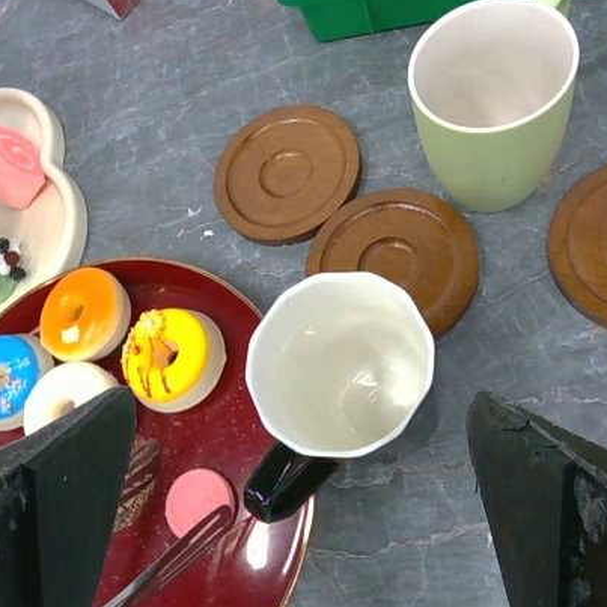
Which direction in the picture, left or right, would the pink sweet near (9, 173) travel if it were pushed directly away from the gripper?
left
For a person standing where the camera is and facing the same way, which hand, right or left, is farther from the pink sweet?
right
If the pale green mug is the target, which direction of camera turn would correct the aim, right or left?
right
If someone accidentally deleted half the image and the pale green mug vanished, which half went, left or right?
right
